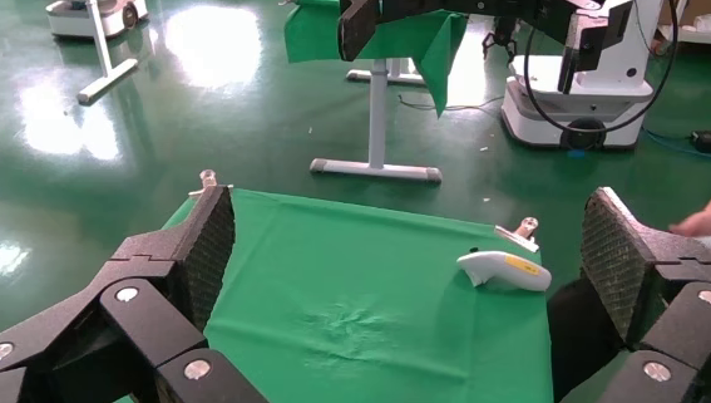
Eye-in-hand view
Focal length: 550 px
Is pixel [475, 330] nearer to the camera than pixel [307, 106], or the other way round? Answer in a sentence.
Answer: Comparing pixel [307, 106] with pixel [475, 330], the nearer to the camera is pixel [475, 330].
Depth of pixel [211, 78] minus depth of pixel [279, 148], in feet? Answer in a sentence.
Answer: The depth of pixel [211, 78] exceeds that of pixel [279, 148] by 1.8 ft.
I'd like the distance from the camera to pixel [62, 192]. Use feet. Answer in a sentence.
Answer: The z-distance from the camera to pixel [62, 192] is 7.0 ft.
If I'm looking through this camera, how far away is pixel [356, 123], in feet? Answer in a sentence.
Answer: The camera's distance to pixel [356, 123] comes out to 8.7 ft.
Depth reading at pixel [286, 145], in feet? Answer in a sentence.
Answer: The camera's distance to pixel [286, 145] comes out to 8.1 ft.
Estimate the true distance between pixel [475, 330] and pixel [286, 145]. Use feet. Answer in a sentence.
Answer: The 3D distance between pixel [475, 330] and pixel [286, 145] comes to 6.0 ft.
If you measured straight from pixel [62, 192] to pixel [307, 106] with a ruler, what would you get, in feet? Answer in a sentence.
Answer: Taking depth into account, pixel [62, 192] and pixel [307, 106] are 3.9 ft apart.
